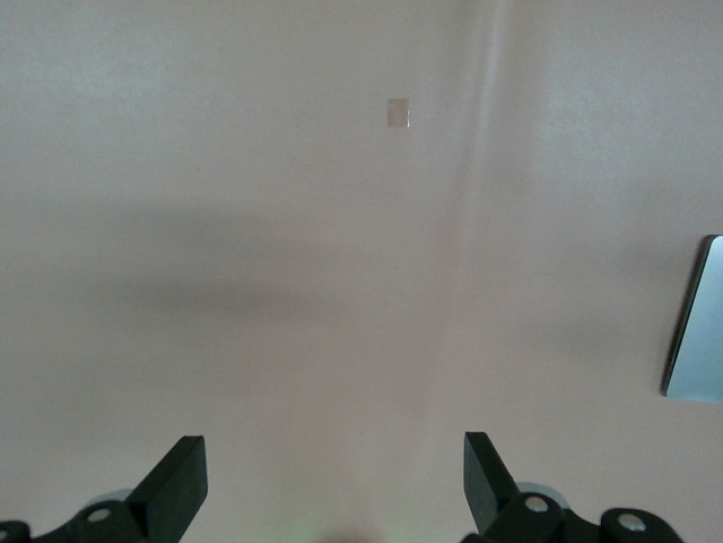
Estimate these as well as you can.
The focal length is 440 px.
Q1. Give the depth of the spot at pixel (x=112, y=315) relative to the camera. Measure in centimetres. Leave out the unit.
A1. 54.5

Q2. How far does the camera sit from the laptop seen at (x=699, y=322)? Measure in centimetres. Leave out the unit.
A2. 52.7

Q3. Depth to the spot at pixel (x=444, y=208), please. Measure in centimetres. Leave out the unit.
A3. 50.2

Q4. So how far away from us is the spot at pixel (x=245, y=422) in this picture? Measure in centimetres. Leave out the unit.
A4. 58.1

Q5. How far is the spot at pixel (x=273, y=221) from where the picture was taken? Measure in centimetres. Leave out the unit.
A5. 50.9

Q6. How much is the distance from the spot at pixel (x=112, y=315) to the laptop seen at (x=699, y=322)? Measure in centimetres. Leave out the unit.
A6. 72.4

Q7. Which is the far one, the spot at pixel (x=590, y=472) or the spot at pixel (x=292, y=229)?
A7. spot at pixel (x=590, y=472)

